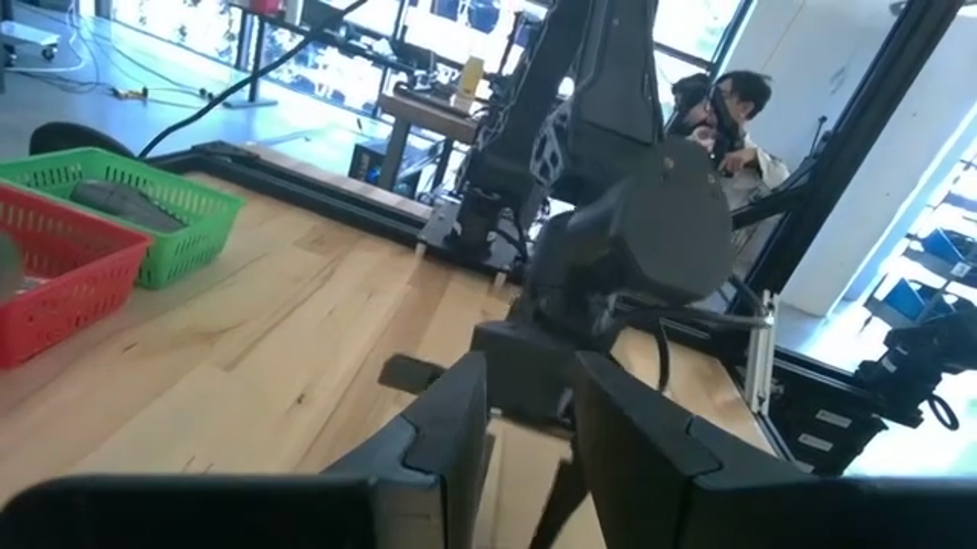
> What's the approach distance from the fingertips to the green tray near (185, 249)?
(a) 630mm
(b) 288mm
b
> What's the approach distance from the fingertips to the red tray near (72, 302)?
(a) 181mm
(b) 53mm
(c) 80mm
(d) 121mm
a
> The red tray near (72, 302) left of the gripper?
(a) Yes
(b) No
a
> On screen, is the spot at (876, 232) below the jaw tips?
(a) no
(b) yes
a
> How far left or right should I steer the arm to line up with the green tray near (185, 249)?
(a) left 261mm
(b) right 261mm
a
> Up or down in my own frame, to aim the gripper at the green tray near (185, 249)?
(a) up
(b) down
b
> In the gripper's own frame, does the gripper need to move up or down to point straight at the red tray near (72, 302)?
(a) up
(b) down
b
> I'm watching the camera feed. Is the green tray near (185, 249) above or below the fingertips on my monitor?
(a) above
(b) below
a
